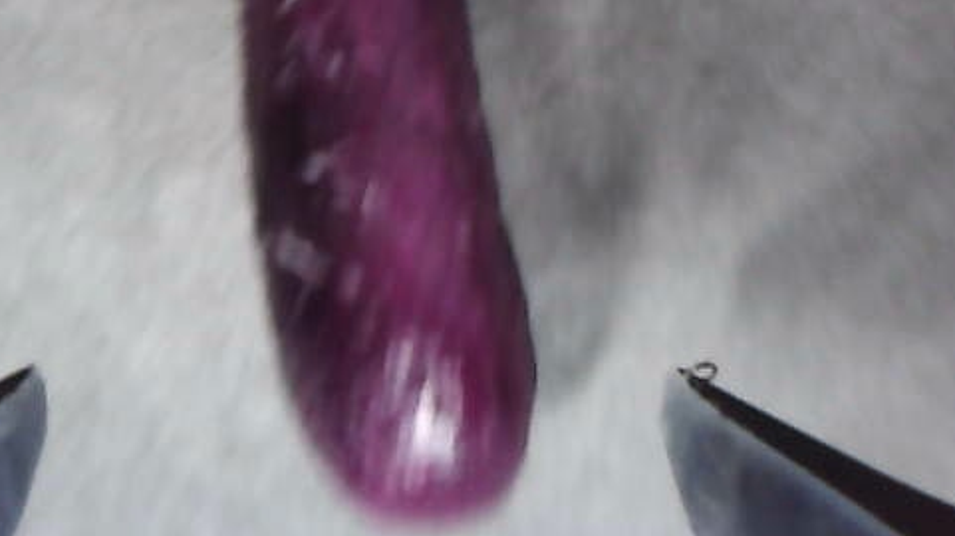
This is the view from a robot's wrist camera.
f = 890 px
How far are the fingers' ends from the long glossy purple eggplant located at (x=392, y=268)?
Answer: ~2.0 centimetres
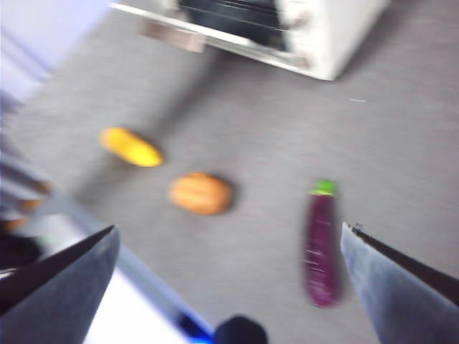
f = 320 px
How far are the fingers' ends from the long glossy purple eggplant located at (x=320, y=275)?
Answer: ~30.0 centimetres
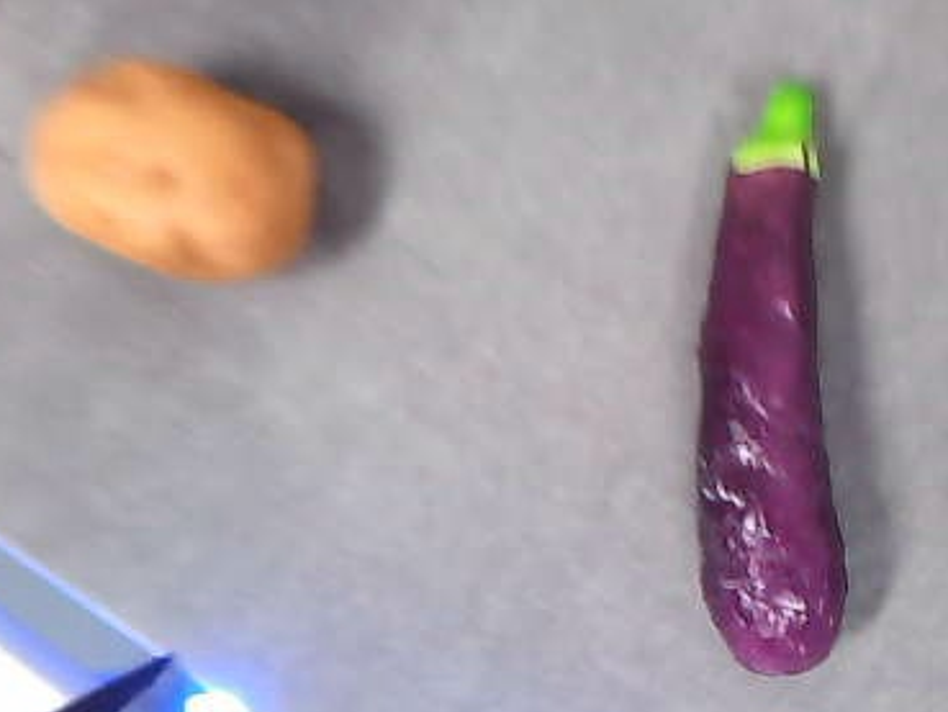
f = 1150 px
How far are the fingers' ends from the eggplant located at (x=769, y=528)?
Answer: ~18.8 centimetres
